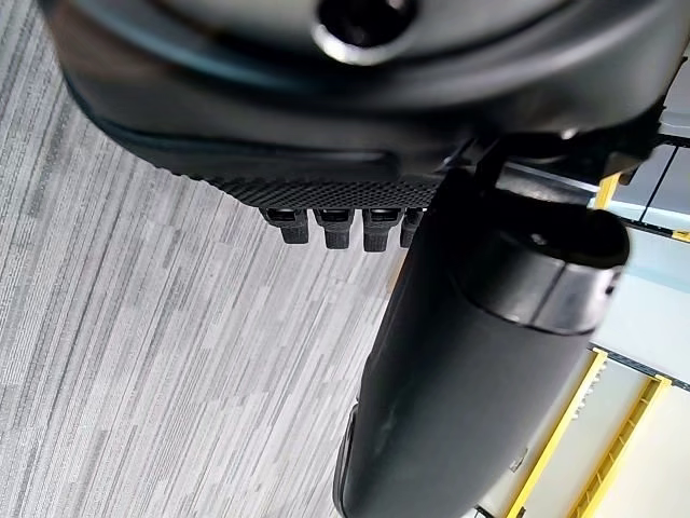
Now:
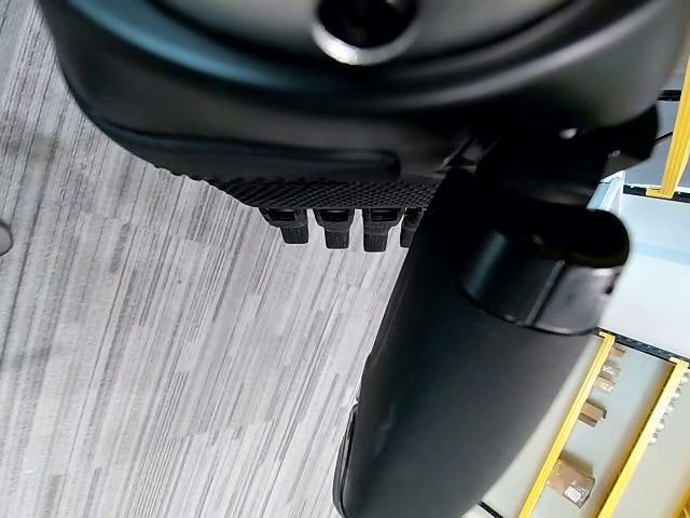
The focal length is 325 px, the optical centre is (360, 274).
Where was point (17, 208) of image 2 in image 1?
[104, 219]
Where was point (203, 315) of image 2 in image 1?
[225, 303]
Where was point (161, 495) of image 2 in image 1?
[179, 451]
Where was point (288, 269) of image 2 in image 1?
[292, 266]
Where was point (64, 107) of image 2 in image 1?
hidden
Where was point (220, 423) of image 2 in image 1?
[229, 392]
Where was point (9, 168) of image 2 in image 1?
[101, 189]
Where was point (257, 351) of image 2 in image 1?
[262, 333]
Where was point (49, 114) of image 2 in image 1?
hidden
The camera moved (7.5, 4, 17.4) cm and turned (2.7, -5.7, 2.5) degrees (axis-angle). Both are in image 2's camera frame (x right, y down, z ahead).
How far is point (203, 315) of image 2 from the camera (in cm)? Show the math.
Same point in image 1: (225, 303)
Lens distortion: small
With the camera's turn undone = (225, 303) rotated by (-2.7, 5.7, -2.5) degrees = (263, 322)
Parallax in x = 263 - 203 = 60 px
Pixels from centre = 263 - 360 = -97 px
Depth = (focal length × move right - pixels from centre × move ahead) / parallax = (325 × 7.5 - (-97) × 17.4) / 60 = (2437.5 - (-1687.8)) / 60 = 4125.3 / 60 = 68.8 cm
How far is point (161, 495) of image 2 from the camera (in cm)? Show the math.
Same point in image 1: (179, 451)
Lens distortion: small
With the camera's turn undone = (179, 451) rotated by (-2.7, 5.7, -2.5) degrees = (223, 469)
Parallax in x = 223 - 161 = 62 px
Pixels from centre = 223 - 360 = -137 px
Depth = (focal length × move right - pixels from centre × move ahead) / parallax = (325 × 7.5 - (-137) × 17.4) / 62 = (2437.5 - (-2383.8)) / 62 = 4821.3 / 62 = 77.8 cm
